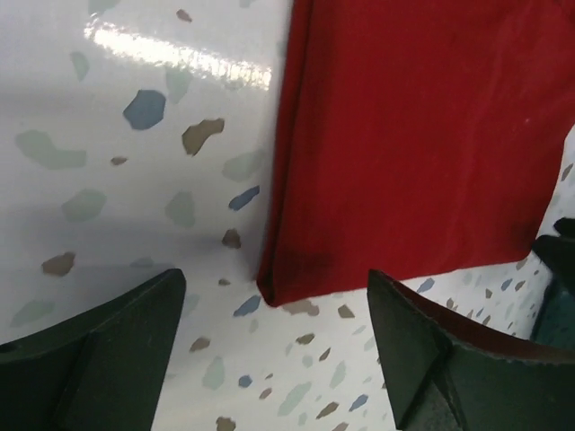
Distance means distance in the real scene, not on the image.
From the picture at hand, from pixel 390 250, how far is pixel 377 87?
0.299 feet

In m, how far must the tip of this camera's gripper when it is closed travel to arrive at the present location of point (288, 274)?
0.019

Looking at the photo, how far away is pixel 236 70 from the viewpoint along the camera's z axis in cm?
13.5

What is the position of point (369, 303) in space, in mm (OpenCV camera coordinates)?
(31, 34, 140)

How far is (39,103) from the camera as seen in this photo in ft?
0.351

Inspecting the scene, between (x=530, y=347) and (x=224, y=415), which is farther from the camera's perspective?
(x=224, y=415)

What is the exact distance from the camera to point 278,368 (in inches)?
8.07

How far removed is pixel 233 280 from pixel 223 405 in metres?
0.078

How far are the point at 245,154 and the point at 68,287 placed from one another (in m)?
0.085

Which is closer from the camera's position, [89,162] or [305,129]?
[89,162]

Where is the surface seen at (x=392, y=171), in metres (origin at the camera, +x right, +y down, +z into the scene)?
(0.053, -0.025, 0.188)

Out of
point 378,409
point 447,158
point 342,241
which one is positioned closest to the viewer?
point 342,241

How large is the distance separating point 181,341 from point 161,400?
3.3 cm

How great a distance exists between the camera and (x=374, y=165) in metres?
0.179

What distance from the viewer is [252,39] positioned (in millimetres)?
135

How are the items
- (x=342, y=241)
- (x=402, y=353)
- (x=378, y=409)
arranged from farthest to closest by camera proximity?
(x=378, y=409)
(x=342, y=241)
(x=402, y=353)

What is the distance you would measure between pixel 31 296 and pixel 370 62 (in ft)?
0.546

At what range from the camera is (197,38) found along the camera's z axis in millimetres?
124

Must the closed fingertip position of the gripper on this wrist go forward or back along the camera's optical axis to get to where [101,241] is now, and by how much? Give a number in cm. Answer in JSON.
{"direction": "back", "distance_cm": 1.8}

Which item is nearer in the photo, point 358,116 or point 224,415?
point 358,116

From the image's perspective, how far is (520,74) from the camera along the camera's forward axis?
0.226m

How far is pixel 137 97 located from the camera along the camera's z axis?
121 mm

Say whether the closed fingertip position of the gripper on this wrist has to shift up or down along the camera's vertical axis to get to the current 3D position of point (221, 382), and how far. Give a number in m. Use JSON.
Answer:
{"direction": "down", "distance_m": 0.063}

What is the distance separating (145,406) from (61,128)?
0.301 feet

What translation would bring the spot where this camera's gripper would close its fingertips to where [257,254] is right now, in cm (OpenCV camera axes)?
(-0.9, -0.7, 2.2)

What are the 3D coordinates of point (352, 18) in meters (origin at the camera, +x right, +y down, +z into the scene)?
(0.025, -0.085, 0.147)

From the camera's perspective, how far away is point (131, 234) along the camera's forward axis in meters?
0.135
